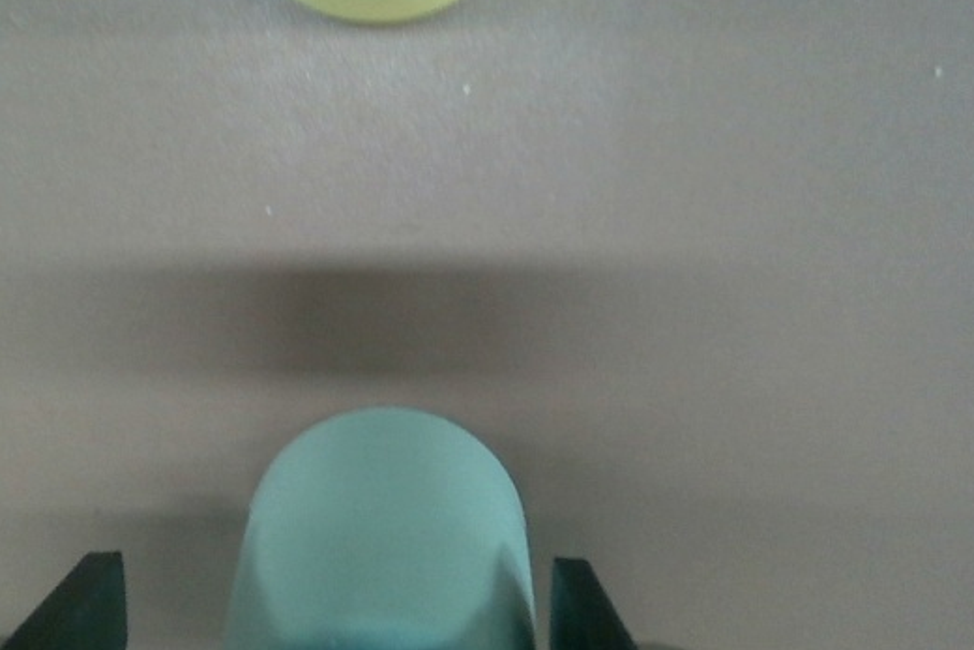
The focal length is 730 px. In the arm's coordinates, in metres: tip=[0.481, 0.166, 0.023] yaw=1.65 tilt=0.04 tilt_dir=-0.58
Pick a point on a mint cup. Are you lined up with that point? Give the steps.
Mint cup: pixel (381, 619)
Where the gripper would land: (344, 575)
Offset right in the picture: about 0.010 m
Offset up in the picture: about 0.017 m (measured in the arm's xy plane; from this camera angle, the point appears below the landing spot)
Picture right, in the arm's axes = (cos(yaw), sin(yaw)) = (cos(1.65), sin(1.65)) = (-0.079, 0.997)
Picture up, in the arm's axes = (-sin(yaw), cos(yaw)) = (-0.997, -0.079)
Move = offset right * picture right + offset up * picture up = 0.010 * (-0.079, 0.997) + 0.017 * (-0.997, -0.079) = (-0.018, 0.009) m
Goal = tip + move = (0.481, 0.166) + (-0.018, 0.009) = (0.463, 0.175) m
Distance to move = sqrt((-0.018)^2 + 0.009^2) = 0.02012 m
Lined up (within 0.02 m)? 0.02012 >= 0.02, so no
